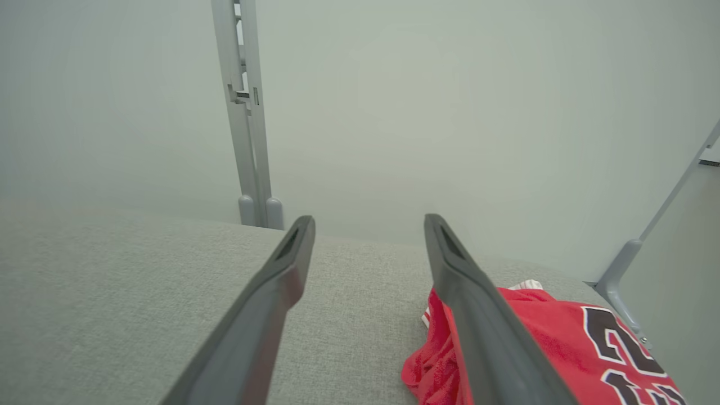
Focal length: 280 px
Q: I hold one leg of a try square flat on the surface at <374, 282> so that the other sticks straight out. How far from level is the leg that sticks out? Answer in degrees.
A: About 90°.
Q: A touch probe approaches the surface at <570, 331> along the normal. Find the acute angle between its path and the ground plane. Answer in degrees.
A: About 76°.
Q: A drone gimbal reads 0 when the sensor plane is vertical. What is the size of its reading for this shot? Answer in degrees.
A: About 26°.
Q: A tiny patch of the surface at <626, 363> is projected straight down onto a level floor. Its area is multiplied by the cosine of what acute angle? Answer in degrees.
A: About 30°.
